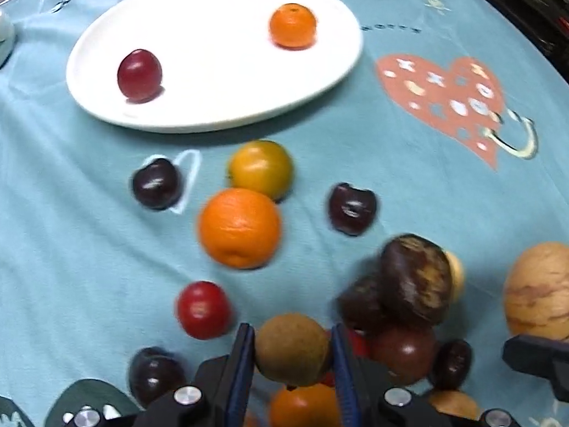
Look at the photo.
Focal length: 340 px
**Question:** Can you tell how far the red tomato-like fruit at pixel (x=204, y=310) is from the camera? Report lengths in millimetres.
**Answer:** 160 millimetres

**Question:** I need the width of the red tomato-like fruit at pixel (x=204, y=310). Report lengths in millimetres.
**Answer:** 28 millimetres

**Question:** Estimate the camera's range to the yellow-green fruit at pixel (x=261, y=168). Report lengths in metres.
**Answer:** 0.187 metres

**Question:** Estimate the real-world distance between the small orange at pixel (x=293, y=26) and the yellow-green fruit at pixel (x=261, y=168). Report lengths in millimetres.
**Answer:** 151 millimetres

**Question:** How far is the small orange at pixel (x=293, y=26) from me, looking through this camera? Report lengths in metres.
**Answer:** 0.239 metres

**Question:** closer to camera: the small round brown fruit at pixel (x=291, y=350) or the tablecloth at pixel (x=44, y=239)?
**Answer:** the small round brown fruit

